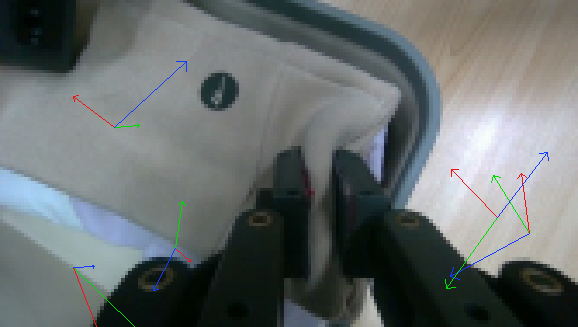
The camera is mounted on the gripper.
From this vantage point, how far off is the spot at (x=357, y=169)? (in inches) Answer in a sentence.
The spot at (x=357, y=169) sits 3 in from the camera.
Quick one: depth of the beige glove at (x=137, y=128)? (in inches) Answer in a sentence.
The camera sees the beige glove at (x=137, y=128) at a depth of 5 in.
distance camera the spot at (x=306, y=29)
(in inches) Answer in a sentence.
The spot at (x=306, y=29) sits 5 in from the camera.
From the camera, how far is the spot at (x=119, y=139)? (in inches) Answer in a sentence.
The depth at the spot at (x=119, y=139) is 5 in.
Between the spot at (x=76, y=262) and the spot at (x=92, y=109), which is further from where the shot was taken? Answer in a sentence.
In this photo, of the spot at (x=92, y=109) and the spot at (x=76, y=262), the more distant one is the spot at (x=76, y=262).
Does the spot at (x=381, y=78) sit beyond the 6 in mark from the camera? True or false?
False
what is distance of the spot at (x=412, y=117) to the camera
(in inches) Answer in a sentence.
The depth of the spot at (x=412, y=117) is 4 in.
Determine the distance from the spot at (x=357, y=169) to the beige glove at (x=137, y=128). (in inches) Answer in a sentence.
The beige glove at (x=137, y=128) lies at a distance from the spot at (x=357, y=169) of about 4 in.
